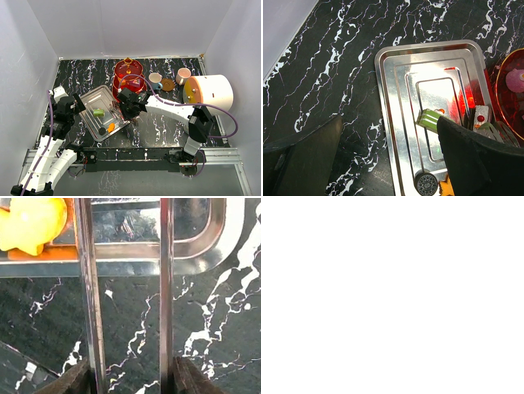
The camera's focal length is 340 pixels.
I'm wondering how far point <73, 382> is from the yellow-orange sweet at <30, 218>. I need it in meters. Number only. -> 0.148
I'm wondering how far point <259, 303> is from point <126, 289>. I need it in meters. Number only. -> 0.093
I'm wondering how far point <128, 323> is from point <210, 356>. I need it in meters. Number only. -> 0.067
